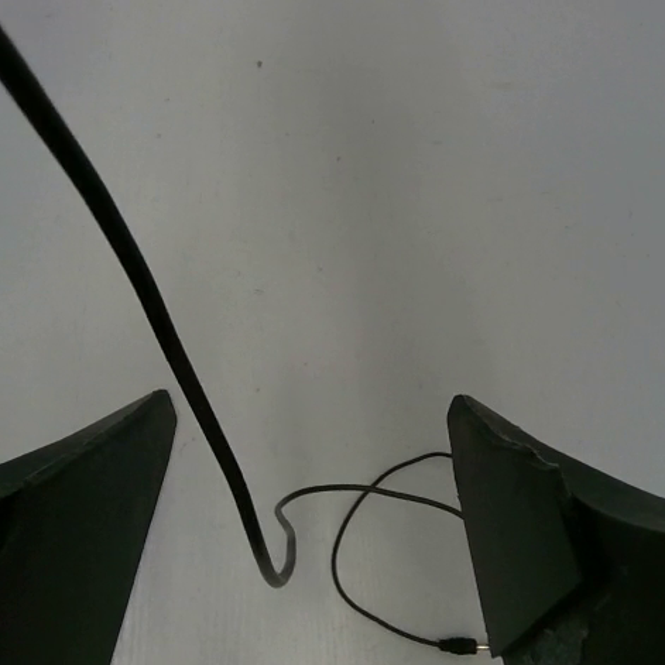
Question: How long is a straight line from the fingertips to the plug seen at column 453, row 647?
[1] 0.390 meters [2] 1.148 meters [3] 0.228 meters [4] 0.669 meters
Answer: 3

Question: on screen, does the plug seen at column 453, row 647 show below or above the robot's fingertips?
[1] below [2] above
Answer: 1

